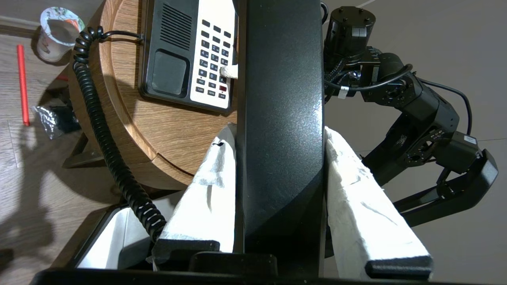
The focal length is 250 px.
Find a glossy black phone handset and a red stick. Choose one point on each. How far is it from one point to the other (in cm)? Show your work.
Glossy black phone handset: at (281, 98), depth ≈ 9.5 cm
Red stick: at (23, 83), depth ≈ 72.2 cm
Difference across the image ≈ 71.0 cm
Depth difference = 72.2 - 9.5 = 62.7 cm
Total distance = sqrt(difference across the image^2 + depth difference^2) = sqrt(71.0^2 + 62.7^2) = 94.7 cm
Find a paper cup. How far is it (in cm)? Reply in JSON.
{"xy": [60, 31], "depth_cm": 66.5}
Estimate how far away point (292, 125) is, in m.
0.094
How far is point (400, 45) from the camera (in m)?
0.846
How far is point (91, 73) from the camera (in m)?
0.330
